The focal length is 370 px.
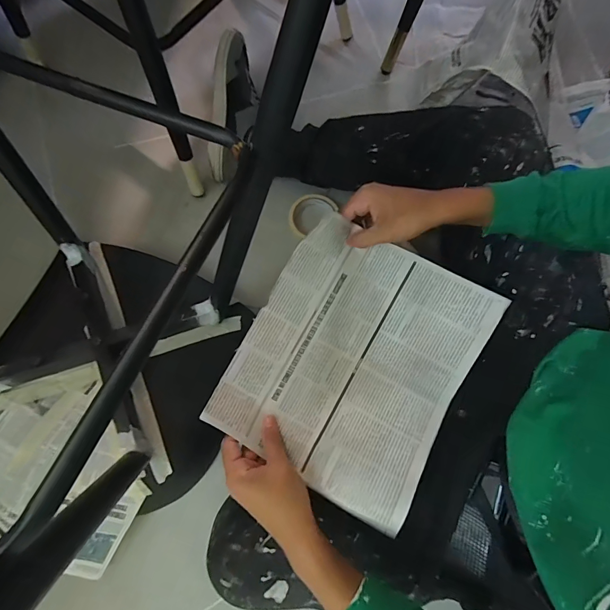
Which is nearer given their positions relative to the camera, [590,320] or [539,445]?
[539,445]

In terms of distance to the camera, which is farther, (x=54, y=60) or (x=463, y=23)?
(x=463, y=23)

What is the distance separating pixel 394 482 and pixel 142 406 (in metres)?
0.373

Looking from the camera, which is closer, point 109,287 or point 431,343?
point 431,343

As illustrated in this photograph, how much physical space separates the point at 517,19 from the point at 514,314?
420mm

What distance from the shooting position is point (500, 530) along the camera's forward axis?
1.366 ft

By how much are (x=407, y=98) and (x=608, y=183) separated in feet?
1.638

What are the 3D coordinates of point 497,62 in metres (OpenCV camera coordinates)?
(0.258, -0.324, 0.492)

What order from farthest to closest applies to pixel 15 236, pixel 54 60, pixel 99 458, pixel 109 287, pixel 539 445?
pixel 15 236
pixel 54 60
pixel 109 287
pixel 99 458
pixel 539 445

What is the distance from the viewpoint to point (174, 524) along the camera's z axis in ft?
1.958

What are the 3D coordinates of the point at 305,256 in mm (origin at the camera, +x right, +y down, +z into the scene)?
(0, -62, 476)

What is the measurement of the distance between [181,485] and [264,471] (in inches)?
11.39

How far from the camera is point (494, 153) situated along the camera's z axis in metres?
0.509

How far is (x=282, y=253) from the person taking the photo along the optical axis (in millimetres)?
672

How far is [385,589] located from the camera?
0.368m

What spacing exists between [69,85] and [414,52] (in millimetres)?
723

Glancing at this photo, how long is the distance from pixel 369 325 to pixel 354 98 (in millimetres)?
590

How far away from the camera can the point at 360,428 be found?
447 mm

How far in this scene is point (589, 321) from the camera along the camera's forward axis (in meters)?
0.490

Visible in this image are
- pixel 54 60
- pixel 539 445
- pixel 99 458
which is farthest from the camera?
pixel 54 60

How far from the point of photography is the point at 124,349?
1.839 ft

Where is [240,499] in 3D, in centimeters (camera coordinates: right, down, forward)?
(-7.0, 21.1, 39.9)

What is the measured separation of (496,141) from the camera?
1.677 ft
